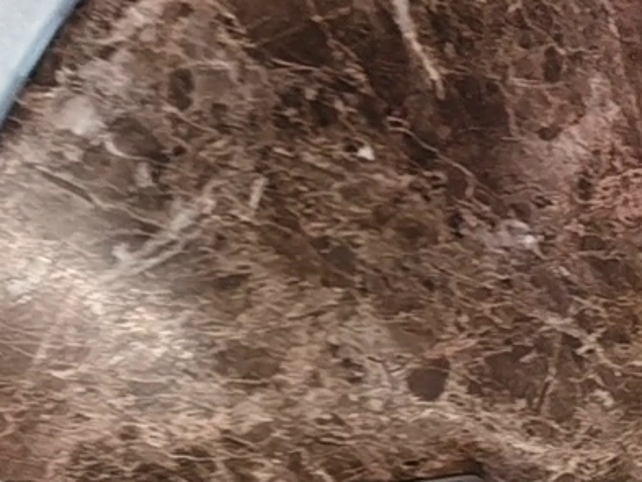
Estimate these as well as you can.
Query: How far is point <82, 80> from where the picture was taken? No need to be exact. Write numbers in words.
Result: thirteen centimetres
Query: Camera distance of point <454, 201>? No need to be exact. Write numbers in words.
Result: sixteen centimetres
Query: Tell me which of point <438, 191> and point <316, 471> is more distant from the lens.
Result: point <316, 471>
